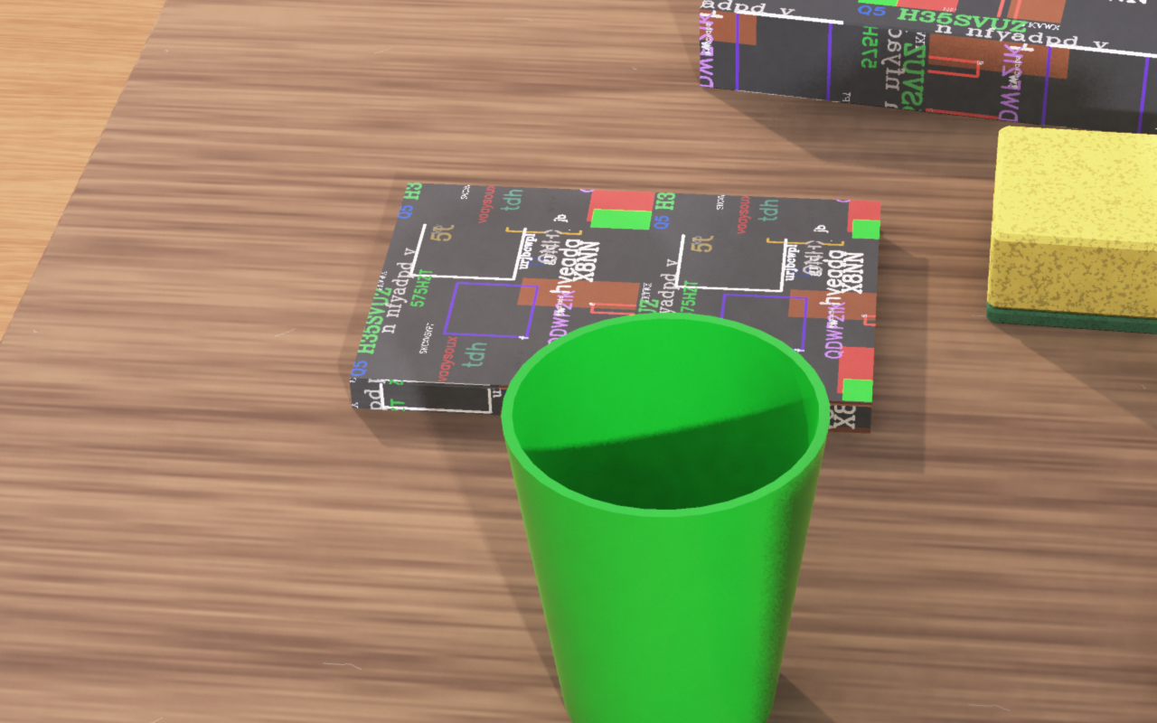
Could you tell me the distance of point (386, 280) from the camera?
3.166 feet

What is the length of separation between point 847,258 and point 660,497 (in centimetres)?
19.0

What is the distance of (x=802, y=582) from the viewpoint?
848 millimetres

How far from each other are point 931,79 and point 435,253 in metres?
0.220

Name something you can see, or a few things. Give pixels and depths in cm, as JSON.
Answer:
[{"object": "cup", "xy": [666, 574], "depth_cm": 72.5}]

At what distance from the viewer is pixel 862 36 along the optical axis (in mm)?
1054

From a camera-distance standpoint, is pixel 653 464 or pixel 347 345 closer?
pixel 653 464

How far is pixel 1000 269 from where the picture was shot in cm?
93.9

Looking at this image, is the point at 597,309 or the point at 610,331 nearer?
the point at 610,331

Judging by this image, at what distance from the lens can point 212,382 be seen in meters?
0.940

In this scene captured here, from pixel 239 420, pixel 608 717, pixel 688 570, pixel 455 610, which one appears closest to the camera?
pixel 688 570

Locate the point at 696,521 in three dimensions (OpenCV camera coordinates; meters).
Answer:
(0.031, 0.043, 0.711)

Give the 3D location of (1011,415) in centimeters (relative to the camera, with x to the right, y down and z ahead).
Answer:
(14.8, 1.8, 91.3)

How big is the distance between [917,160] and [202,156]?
28.2cm

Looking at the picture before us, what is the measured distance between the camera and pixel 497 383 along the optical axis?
915 millimetres

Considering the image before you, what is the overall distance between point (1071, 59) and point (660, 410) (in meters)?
0.321

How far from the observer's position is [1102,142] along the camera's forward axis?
976mm

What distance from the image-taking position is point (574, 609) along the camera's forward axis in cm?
75.1
